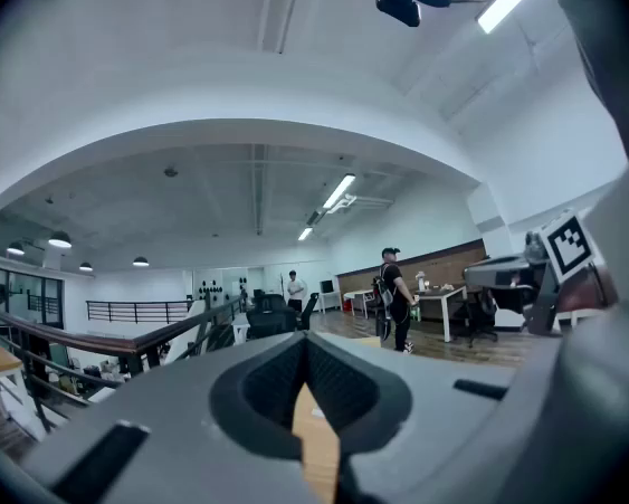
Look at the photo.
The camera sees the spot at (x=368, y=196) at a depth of 408 cm.
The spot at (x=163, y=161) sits 210 cm from the camera.
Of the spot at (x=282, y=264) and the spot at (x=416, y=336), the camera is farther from the spot at (x=282, y=264).
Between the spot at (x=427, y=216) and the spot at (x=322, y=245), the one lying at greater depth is the spot at (x=322, y=245).
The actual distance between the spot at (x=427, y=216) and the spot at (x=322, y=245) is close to 357 cm.
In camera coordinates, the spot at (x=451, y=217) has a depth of 252 cm.
